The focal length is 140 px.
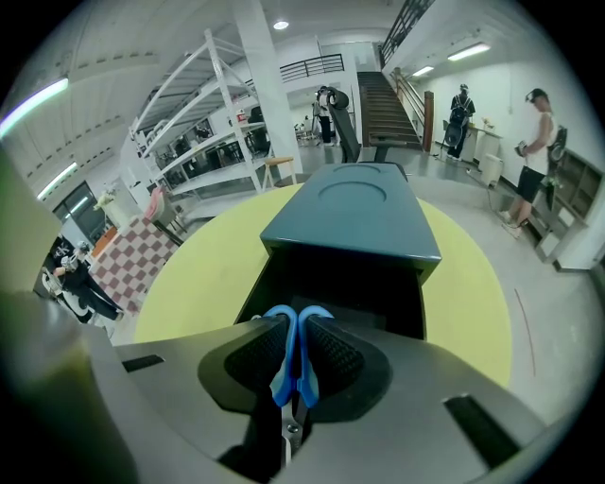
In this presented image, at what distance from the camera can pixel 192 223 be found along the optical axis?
2084 millimetres

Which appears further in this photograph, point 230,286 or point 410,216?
point 230,286

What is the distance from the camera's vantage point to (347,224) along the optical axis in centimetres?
11.8

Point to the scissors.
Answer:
(295, 353)

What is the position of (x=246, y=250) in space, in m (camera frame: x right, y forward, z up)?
(-0.092, 0.236, -0.010)

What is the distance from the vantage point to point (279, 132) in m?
1.24

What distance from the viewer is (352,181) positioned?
0.593 ft

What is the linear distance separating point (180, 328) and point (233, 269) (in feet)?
0.40

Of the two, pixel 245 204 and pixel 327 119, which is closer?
pixel 245 204

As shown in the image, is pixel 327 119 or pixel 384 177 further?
pixel 327 119

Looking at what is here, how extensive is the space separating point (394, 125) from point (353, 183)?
3777 millimetres

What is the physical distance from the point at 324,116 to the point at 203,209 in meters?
3.20

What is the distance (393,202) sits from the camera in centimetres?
12.8

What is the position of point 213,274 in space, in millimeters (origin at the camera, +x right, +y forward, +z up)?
(-141, 210, -50)

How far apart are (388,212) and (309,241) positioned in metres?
0.08

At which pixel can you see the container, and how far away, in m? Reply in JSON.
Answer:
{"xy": [354, 218], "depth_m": 0.122}

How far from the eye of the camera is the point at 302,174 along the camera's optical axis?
51.81 inches

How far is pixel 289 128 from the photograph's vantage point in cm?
125.4

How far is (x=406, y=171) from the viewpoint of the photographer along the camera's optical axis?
129.7 cm
